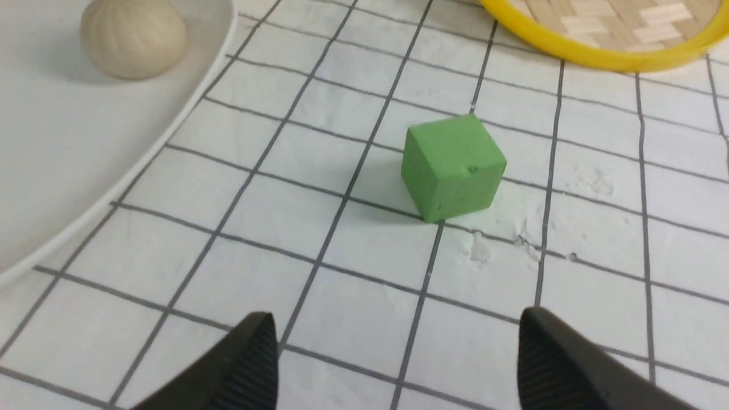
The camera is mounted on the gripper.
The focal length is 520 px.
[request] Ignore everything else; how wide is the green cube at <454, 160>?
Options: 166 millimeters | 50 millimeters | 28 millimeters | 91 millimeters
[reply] 50 millimeters
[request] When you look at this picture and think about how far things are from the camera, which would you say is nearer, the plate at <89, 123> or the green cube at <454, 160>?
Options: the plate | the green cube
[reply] the green cube
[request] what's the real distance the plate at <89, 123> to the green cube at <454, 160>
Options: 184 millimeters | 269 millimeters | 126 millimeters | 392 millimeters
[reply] 184 millimeters
